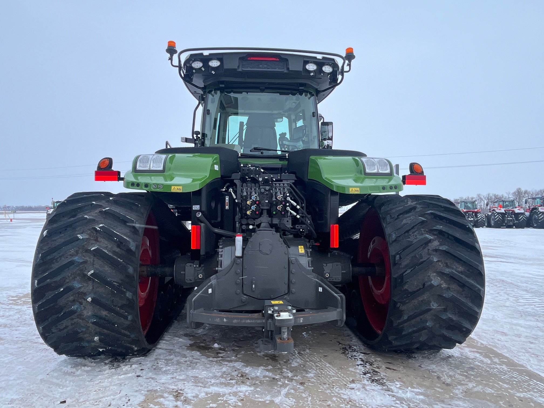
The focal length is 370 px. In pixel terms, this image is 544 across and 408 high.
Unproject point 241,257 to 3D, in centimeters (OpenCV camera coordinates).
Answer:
(-23, 41, 285)

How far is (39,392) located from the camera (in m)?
2.37

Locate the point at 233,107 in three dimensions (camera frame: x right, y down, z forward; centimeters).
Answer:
(-45, -111, 421)

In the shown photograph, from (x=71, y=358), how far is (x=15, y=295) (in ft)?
9.19

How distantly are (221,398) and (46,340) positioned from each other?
4.25 ft

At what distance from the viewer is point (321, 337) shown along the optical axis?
354 centimetres

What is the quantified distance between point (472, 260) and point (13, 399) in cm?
319

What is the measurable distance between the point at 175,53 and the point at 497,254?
1010 centimetres

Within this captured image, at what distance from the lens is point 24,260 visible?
8.07m

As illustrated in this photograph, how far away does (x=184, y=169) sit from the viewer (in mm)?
2846

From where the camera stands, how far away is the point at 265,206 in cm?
318

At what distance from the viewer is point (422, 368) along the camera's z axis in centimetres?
280

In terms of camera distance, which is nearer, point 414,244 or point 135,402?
point 135,402

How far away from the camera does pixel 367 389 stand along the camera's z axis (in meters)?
2.45

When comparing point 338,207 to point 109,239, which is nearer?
point 109,239

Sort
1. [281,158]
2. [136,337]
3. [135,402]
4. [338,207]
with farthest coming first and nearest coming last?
[281,158] → [338,207] → [136,337] → [135,402]

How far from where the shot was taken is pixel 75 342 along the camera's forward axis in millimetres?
2547

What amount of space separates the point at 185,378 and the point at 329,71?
10.9 ft

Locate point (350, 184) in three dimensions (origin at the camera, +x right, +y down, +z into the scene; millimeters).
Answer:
(606, -151, 2820)

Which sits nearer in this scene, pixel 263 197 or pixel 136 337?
pixel 136 337

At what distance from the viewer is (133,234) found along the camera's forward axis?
8.85 ft

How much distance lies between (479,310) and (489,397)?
56cm

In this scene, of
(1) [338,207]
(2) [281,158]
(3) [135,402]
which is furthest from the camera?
(2) [281,158]
